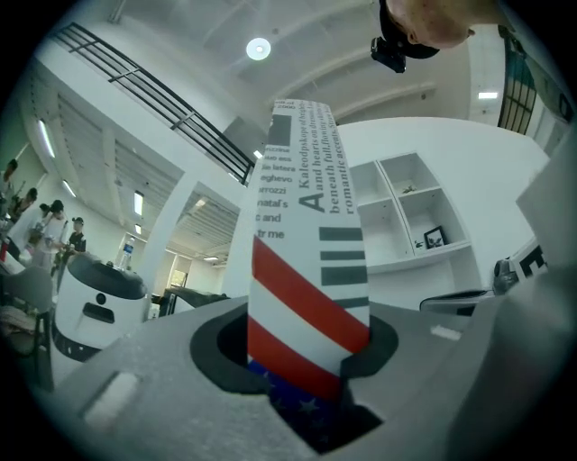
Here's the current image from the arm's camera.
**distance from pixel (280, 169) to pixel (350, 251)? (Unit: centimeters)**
6.2 centimeters.

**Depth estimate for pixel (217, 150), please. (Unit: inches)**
80.9 inches.

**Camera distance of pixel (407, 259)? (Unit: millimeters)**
451 millimeters.

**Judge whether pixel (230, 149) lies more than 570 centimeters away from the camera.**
No.

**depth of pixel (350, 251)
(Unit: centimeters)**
6.6 centimeters.

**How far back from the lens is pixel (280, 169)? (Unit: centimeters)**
8.0 centimeters.

